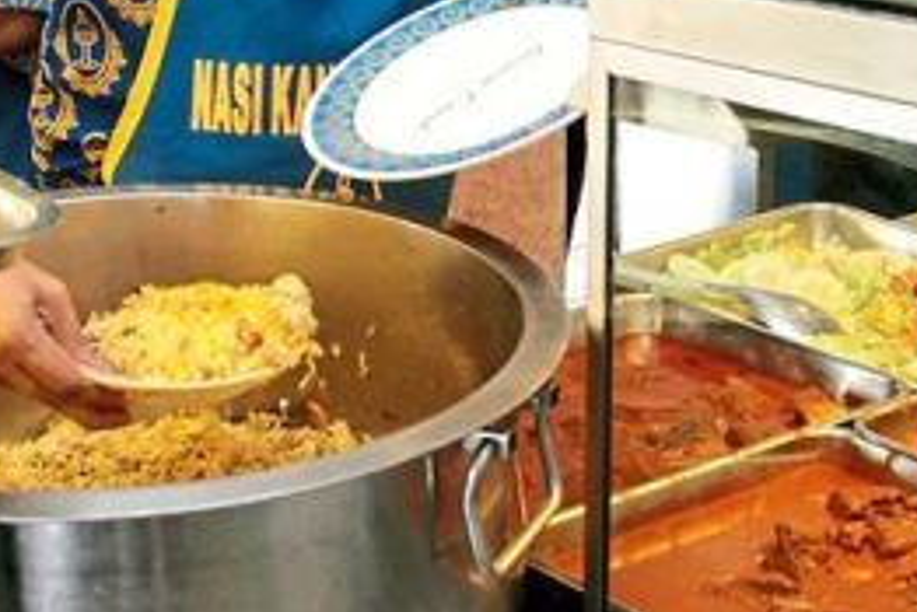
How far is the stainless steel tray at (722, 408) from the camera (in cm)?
164.2
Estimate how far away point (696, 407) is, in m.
1.587
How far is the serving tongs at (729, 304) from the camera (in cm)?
163.4
